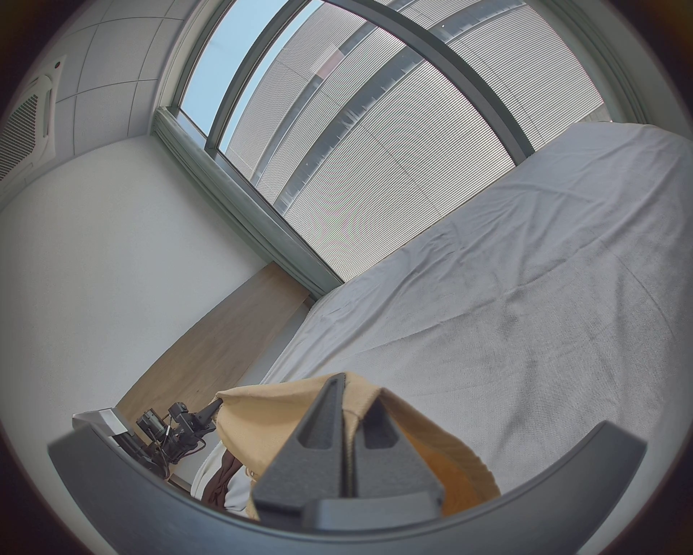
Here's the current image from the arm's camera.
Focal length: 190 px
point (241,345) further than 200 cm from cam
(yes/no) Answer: no
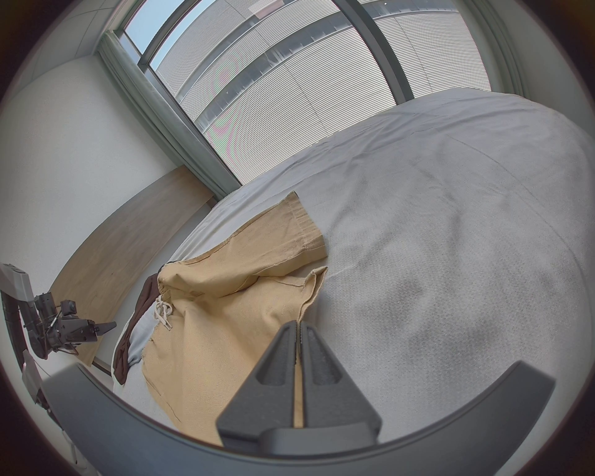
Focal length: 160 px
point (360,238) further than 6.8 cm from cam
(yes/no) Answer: yes
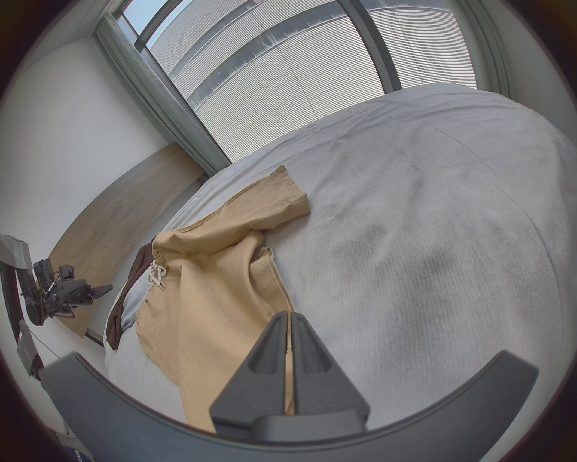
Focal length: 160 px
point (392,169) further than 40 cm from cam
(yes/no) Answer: no
